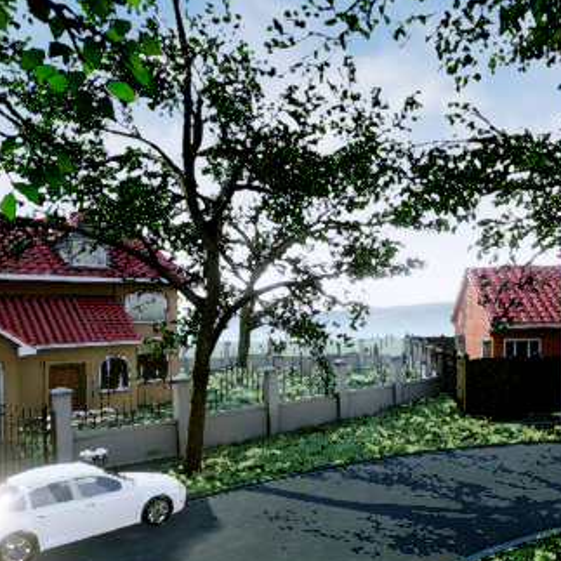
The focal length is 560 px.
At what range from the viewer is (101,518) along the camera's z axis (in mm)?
11521

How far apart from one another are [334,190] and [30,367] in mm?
15297

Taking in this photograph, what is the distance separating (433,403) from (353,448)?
26.9 feet

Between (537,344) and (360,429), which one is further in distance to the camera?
(537,344)

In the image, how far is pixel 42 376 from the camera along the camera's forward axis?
78.9ft

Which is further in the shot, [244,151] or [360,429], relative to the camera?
[360,429]

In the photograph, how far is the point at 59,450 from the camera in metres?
16.2

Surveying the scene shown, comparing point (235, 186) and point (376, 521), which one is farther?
point (235, 186)

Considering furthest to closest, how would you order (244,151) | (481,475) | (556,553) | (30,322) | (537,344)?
(537,344), (30,322), (244,151), (481,475), (556,553)

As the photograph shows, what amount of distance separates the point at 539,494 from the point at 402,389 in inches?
520

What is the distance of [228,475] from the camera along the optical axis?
51.4ft

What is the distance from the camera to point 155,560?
10.4 m

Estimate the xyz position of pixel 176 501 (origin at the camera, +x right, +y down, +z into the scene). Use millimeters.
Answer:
(-2287, 5040, 12562)

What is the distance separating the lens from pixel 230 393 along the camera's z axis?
30658mm

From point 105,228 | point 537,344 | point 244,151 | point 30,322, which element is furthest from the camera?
point 537,344

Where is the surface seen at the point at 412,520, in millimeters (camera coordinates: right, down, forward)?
(2902, 5267, 11413)

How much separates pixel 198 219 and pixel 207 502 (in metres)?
8.13

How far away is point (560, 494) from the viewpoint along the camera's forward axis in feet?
40.6

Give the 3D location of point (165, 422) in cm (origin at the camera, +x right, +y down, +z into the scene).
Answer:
(-359, 471, 1829)

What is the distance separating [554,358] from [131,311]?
2007cm

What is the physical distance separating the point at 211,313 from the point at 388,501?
7.32 metres

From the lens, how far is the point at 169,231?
46.3ft

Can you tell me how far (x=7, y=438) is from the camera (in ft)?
63.9
